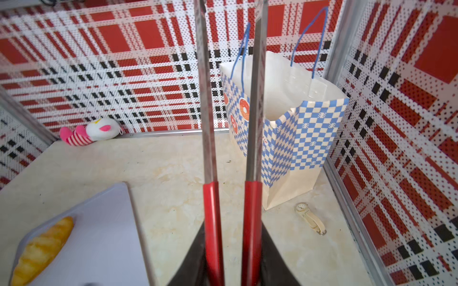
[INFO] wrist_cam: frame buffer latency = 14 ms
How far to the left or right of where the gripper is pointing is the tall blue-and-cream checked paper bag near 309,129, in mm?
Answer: 153 right
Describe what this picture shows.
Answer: A gripper with two long fingers reaches over a pale tabletop holding a checked bag, a pink striped toy, a flat grey tray-like item with a yellow-orange object on it, and a small tan item, with red and white mesh behind.
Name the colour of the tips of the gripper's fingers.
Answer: The tips of the gripper's fingers are red.
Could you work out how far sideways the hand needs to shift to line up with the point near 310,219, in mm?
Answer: 197 right
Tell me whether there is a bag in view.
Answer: Yes, there is.
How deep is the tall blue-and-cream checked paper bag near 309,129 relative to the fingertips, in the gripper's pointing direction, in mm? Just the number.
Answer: 222
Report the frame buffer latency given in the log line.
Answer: The frame buffer latency is 14 ms.
